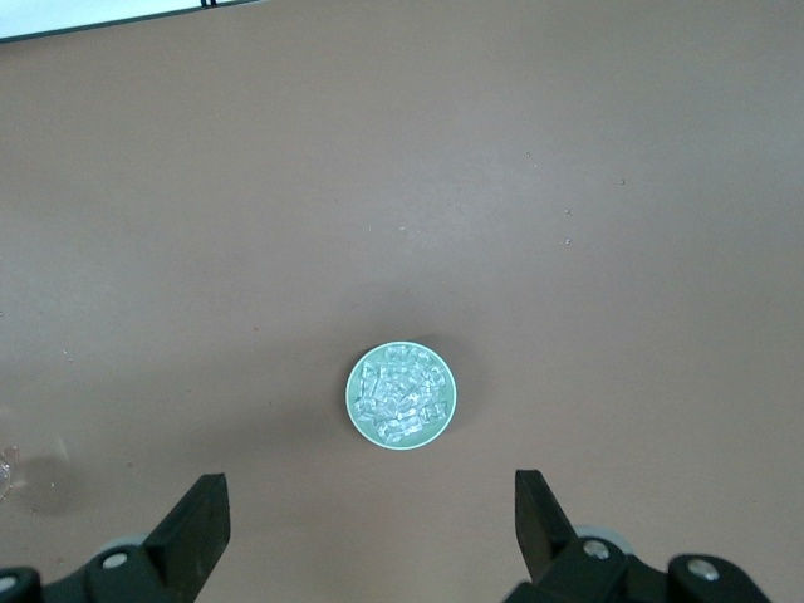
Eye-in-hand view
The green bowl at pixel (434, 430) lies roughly 446 millimeters from the fingertips.
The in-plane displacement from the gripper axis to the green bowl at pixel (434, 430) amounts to 51 millimeters to the right and 145 millimeters down.
